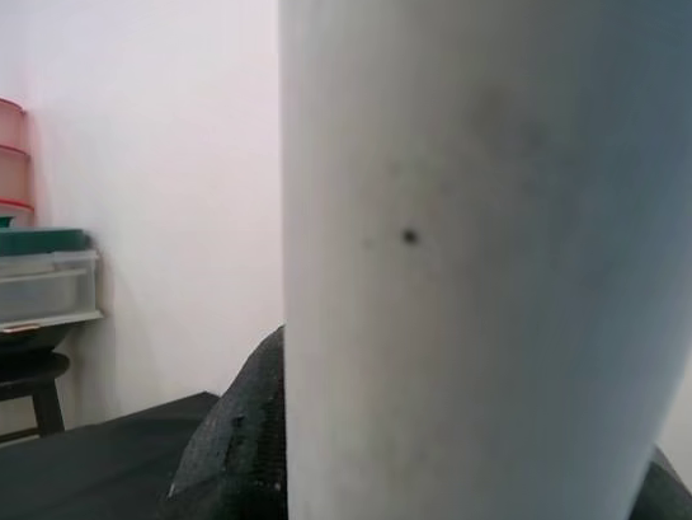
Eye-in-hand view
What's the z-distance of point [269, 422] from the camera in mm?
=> Roughly 66 millimetres
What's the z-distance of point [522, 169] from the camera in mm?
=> Roughly 48 millimetres
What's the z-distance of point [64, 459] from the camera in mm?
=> Roughly 768 millimetres
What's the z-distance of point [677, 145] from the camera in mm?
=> Roughly 48 millimetres
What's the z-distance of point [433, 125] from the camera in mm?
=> Roughly 49 millimetres
